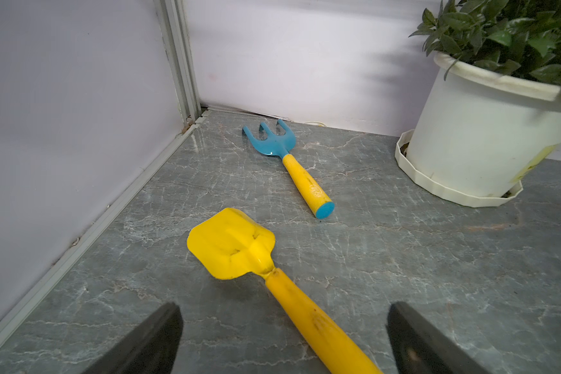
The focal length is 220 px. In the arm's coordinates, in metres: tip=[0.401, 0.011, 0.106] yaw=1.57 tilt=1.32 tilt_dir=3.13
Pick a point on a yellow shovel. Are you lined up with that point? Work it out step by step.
Yellow shovel: at (231, 244)
Spot straight below the gripper: (273, 369)
Gap right in the picture ≈ -0.041 m
Gap up in the picture ≈ 0.080 m
Picture right, in the arm's axes = (cos(yaw), sin(yaw)) = (cos(1.57), sin(1.57)) = (0.001, 1.000)
Picture up, in the arm's axes = (-sin(yaw), cos(yaw)) = (-1.000, 0.001)
Move = gap right · picture right + gap up · picture up = -0.041 · (0.001, 1.000) + 0.080 · (-1.000, 0.001) = (-0.080, -0.041) m
New position = tip + move = (0.401, 0.011) + (-0.080, -0.041) = (0.321, -0.030) m
Length of the move = √((-0.080)² + (-0.041)²) = 0.090 m
Lined up (within 0.02 m)? 0.090 ≥ 0.02, so no
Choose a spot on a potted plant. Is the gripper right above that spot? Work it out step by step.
Potted plant: at (506, 103)
Spot straight below the gripper: (273, 369)
Gap right in the picture ≈ 0.214 m
Gap up in the picture ≈ 0.167 m
Picture right, in the arm's axes = (cos(yaw), sin(yaw)) = (cos(1.57), sin(1.57)) = (0.001, 1.000)
Picture up, in the arm's axes = (-sin(yaw), cos(yaw)) = (-1.000, 0.001)
Move = gap right · picture right + gap up · picture up = 0.214 · (0.001, 1.000) + 0.167 · (-1.000, 0.001) = (-0.167, 0.214) m
New position = tip + move = (0.401, 0.011) + (-0.167, 0.214) = (0.234, 0.225) m
Length of the move = √((-0.167)² + 0.214²) = 0.271 m
Lined up (within 0.02 m)? 0.271 ≥ 0.02, so no
